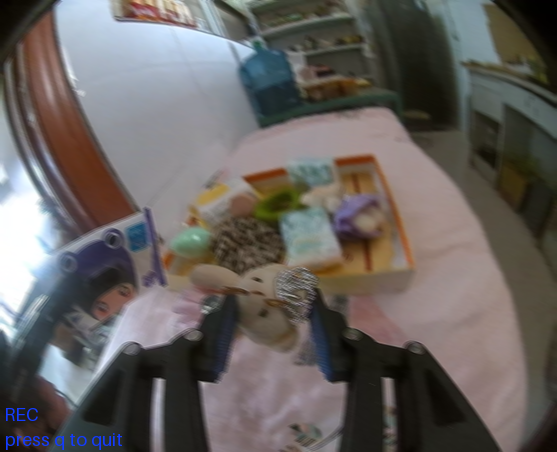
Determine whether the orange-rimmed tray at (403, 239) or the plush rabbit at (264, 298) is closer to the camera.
The plush rabbit.

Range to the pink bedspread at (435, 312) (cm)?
Approx. 14.0 cm.

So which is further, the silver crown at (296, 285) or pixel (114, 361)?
The silver crown at (296, 285).

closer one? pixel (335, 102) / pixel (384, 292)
Pixel (384, 292).

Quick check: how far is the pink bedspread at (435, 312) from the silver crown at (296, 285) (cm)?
Approx. 13.8 cm.

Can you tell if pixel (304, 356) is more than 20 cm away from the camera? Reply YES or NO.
NO.

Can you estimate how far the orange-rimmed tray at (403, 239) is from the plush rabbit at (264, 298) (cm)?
Approx. 14.8 cm.

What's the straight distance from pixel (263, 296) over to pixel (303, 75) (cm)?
Approx. 162.3 cm.

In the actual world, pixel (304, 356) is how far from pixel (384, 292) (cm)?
Approx. 9.2 cm.

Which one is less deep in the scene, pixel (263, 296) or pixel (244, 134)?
Pixel (263, 296).

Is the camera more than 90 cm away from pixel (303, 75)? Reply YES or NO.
YES.

